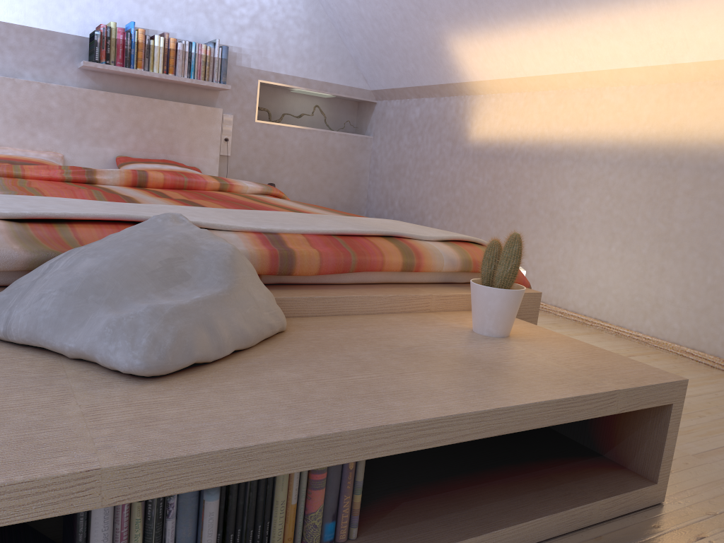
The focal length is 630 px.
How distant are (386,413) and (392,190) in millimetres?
3951

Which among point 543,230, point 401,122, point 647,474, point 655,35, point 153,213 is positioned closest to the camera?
point 647,474

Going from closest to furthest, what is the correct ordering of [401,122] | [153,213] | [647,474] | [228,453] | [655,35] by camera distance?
[228,453] < [647,474] < [153,213] < [655,35] < [401,122]

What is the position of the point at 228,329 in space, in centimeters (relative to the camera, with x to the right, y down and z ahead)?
(-26, 11, 123)

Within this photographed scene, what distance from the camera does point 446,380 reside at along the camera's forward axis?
1231mm

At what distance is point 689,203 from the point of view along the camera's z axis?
2.86m

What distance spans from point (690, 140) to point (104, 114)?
333 centimetres

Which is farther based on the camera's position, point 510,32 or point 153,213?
point 510,32

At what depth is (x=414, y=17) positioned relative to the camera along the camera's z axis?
3.97m

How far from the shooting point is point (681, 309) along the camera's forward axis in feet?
9.47

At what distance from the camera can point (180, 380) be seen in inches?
42.4

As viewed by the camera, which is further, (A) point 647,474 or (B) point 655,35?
(B) point 655,35

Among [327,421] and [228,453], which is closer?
[228,453]

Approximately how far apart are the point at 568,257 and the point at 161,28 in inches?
117

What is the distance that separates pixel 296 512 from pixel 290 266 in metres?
0.75

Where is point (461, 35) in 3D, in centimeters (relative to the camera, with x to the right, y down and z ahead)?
(60, -142, 377)

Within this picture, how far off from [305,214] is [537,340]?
982 millimetres

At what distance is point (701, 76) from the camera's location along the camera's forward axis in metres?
2.80

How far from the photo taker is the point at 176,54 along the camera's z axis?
402 centimetres

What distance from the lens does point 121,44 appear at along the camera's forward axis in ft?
12.6

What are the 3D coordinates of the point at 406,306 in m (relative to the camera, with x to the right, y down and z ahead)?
(0.13, 0.10, 1.78)

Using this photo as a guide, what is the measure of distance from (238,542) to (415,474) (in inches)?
19.3

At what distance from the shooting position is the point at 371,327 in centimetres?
158
